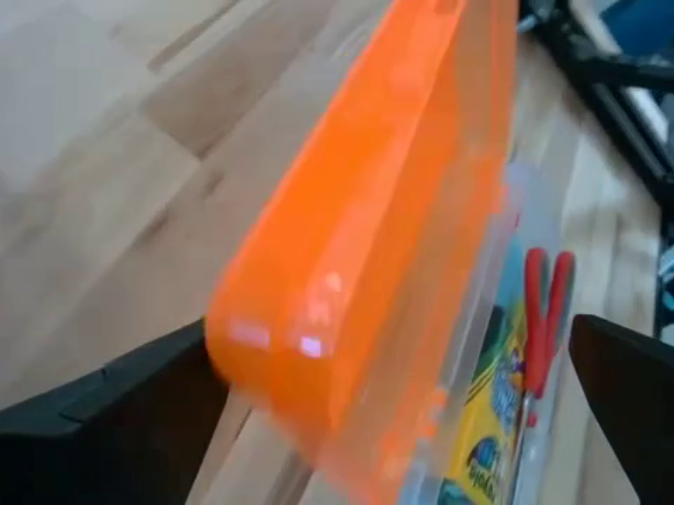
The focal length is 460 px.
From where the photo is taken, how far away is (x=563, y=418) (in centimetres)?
34.5

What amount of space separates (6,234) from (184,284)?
6.8 centimetres

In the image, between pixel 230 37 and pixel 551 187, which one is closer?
pixel 230 37

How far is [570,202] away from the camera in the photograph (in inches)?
17.08

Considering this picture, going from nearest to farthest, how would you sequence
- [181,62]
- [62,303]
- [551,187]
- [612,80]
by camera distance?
[62,303] → [181,62] → [551,187] → [612,80]

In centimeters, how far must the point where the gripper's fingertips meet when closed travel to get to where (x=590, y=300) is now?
37.4

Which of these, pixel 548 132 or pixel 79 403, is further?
pixel 548 132

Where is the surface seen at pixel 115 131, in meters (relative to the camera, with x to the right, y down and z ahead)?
(-0.100, -0.055, 0.215)

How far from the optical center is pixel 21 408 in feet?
0.210

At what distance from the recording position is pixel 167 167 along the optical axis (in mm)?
224

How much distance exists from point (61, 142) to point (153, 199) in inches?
1.67

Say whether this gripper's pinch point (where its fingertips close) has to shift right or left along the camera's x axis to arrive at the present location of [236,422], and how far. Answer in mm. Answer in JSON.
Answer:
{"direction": "left", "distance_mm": 65}

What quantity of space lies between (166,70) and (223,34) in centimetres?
4.5

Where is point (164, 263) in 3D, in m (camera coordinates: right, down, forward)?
(-0.077, 0.005, 0.213)

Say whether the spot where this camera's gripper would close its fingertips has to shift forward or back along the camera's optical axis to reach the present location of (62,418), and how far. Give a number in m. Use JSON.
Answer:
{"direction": "back", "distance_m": 0.047}

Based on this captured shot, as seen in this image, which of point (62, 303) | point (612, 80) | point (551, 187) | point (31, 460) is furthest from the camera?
point (612, 80)

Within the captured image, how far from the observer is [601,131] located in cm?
51.4

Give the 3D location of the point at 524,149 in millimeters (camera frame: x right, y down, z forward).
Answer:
(173, -95, 408)

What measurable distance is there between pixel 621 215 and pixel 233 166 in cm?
45.0

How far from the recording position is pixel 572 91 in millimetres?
495

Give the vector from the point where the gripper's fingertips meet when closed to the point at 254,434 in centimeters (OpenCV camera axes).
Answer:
(-5.7, 6.5, 10.7)

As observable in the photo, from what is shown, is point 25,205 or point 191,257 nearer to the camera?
point 25,205

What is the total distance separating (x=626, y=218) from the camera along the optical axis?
1.634ft

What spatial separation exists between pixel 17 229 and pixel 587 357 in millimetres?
203

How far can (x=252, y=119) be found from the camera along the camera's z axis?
257 mm

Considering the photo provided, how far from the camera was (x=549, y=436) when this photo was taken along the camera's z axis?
0.329 meters

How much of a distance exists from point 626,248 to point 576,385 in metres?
0.204
